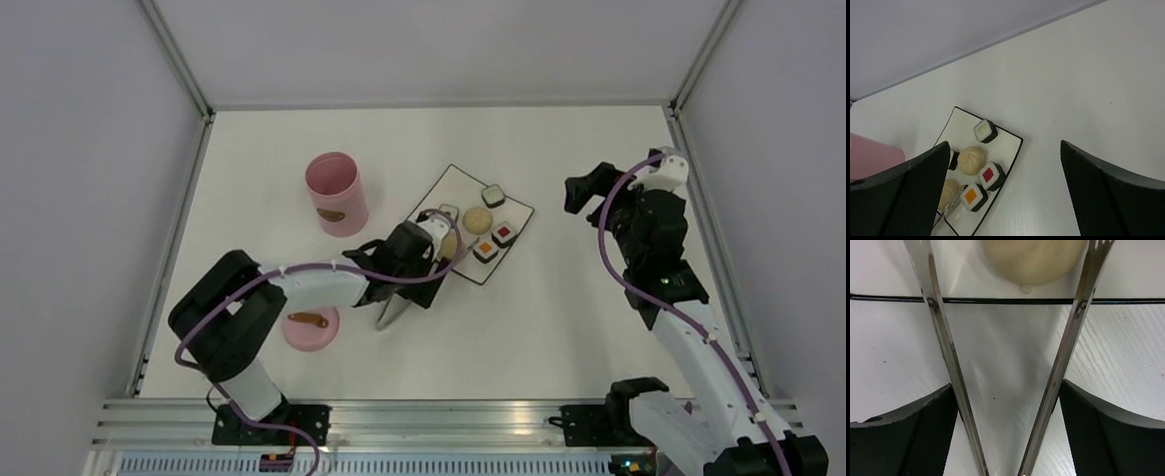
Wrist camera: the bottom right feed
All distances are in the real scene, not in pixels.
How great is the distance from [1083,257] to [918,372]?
0.144 meters

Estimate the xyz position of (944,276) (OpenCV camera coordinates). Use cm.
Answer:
(-4.4, -5.5, 12.8)

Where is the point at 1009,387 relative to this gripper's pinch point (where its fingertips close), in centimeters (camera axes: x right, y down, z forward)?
(0.1, 0.4, 0.3)

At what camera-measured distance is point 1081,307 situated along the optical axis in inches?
5.13

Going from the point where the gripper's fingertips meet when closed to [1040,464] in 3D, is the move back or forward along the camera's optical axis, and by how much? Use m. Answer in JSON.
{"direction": "forward", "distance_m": 0.019}

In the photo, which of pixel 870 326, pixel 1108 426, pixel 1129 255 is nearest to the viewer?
pixel 1108 426

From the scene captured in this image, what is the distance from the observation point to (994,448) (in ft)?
0.541

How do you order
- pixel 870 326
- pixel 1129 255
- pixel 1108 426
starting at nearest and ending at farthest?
pixel 1108 426 < pixel 1129 255 < pixel 870 326

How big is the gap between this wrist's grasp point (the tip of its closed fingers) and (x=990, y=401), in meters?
0.022

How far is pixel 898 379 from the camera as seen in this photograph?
0.500ft

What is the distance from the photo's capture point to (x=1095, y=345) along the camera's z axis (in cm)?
14.5

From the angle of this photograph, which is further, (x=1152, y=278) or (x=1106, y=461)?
(x=1152, y=278)

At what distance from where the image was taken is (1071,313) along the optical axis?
0.136 meters

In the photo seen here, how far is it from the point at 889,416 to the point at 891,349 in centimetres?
8.6

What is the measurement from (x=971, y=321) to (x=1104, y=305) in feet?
0.317

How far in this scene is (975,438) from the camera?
0.163 meters

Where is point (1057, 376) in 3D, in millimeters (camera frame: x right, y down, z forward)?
(36, 13, 147)

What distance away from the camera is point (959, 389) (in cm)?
15.0

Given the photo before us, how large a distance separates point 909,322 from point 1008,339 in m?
0.075

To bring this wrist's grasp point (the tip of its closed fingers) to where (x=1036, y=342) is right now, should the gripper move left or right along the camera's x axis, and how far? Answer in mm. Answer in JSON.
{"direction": "right", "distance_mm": 22}

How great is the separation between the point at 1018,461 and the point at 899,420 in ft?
0.412

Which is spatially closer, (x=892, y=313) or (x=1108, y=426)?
(x=1108, y=426)

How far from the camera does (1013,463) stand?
16.8 centimetres

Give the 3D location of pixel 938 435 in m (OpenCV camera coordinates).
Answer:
(-0.038, 0.040, 0.101)

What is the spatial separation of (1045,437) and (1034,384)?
0.049 metres

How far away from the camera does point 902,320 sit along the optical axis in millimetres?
142

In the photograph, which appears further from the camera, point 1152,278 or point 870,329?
point 870,329
